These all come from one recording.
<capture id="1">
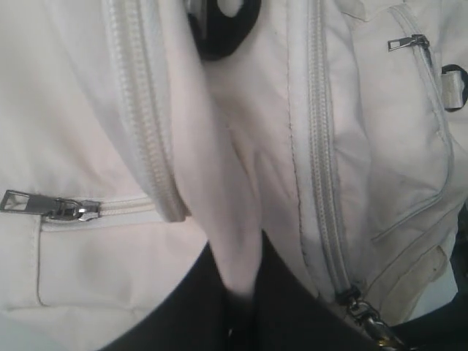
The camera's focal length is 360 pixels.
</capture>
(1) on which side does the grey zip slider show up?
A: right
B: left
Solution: A: right
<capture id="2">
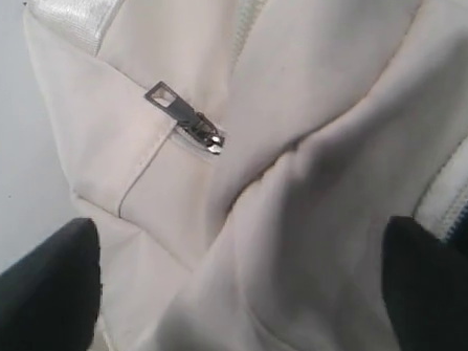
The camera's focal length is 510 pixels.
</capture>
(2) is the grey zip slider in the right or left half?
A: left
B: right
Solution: A: left
